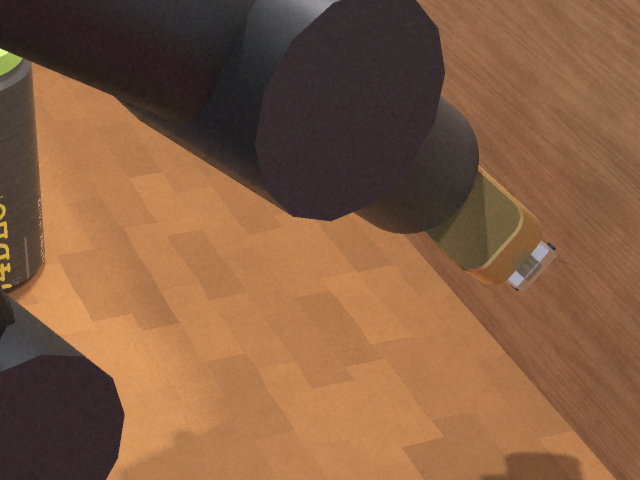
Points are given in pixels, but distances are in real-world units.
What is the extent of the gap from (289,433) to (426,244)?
0.196 meters

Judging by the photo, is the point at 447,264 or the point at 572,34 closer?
the point at 572,34

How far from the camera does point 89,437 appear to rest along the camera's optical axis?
0.753 metres

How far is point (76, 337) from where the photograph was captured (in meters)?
1.101

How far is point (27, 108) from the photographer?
109.9cm

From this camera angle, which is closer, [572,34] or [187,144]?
[187,144]

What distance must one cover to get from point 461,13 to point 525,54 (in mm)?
76

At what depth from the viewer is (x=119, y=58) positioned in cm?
66.2

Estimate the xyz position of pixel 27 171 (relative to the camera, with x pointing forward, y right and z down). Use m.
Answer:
(1.113, -0.169, -0.039)

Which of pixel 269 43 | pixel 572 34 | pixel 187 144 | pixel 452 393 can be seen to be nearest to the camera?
pixel 269 43

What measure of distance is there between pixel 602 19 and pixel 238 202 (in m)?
0.377

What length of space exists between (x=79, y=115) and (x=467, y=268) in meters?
0.563

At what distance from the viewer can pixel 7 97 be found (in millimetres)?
1078

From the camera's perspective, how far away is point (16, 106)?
3.565ft

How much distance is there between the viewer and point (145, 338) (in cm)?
110.1

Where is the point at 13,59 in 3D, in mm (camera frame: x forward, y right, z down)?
(1078, -171, -101)

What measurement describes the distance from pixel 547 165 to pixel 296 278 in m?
0.214

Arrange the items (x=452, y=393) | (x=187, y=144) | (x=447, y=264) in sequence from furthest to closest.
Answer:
1. (x=447, y=264)
2. (x=452, y=393)
3. (x=187, y=144)

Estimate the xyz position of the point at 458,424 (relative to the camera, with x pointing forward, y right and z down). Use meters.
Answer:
(1.033, 0.074, 0.099)

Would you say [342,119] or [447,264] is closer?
[342,119]

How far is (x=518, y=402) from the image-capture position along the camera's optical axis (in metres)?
1.052

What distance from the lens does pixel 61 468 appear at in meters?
0.750

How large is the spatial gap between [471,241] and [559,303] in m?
0.195
